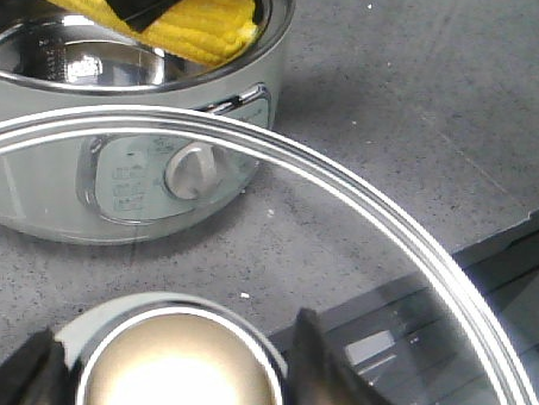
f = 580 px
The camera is 30.8 centimeters above the work surface.
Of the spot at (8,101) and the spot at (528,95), the spot at (528,95) is lower.
